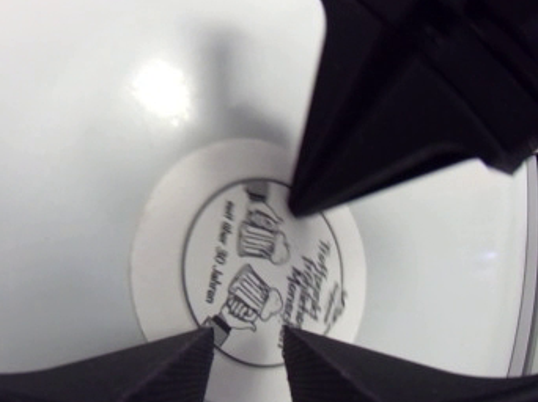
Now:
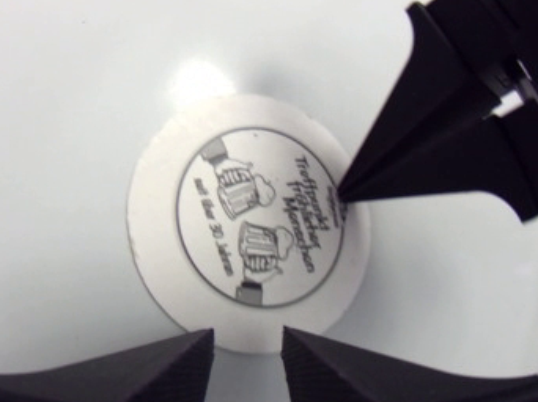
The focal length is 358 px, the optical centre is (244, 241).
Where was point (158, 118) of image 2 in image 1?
[89, 67]
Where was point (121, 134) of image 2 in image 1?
[50, 82]
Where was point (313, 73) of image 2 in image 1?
[259, 33]
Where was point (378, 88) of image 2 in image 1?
hidden
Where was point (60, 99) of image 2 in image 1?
out of view
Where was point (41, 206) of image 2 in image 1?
out of view
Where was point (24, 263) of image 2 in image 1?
out of view
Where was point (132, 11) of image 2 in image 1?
out of view
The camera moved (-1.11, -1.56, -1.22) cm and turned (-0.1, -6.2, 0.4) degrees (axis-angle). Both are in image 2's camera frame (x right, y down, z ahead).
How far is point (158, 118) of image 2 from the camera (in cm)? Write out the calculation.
Match in image 1: (89, 67)
Lens distortion: too large to triangulate
Depth by eye ≈ 12.5 cm
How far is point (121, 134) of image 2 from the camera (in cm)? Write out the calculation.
Match in image 1: (50, 82)
Lens distortion: too large to triangulate
Depth by eye ≈ 11.9 cm
